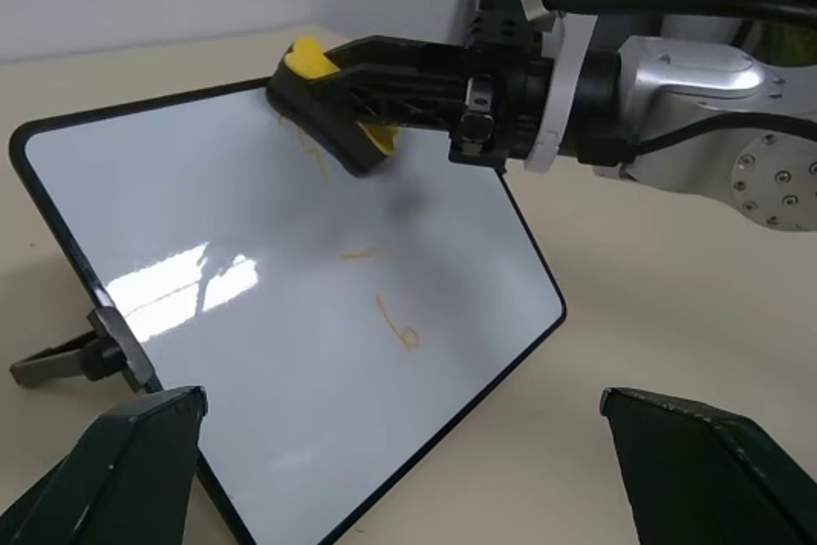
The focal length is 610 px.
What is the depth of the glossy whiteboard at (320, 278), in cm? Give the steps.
Actual size ≈ 19.3 cm
Edges: (209, 92), (424, 452)
Size in pixels = √((424 − 209)² + (452 − 92)²) = 419 px
Depth = focal length × actual size ÷ size in pixels = 610 × 19.3 ÷ 419 = 28.1 cm
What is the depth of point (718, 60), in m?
0.247
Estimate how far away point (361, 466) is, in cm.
27.1
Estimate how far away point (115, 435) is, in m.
0.073
